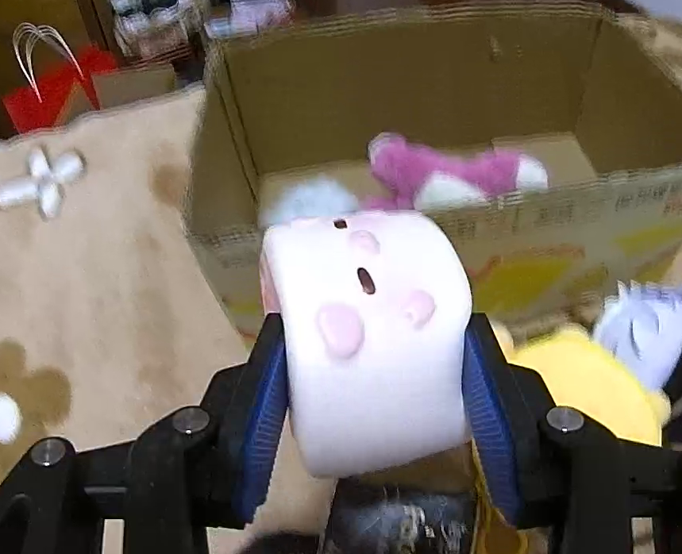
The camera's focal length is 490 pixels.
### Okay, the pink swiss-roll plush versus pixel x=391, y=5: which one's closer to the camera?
Looks like the pink swiss-roll plush.

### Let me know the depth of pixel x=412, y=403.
114 mm, roughly.

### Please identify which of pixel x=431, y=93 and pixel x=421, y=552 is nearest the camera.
Pixel x=421, y=552.

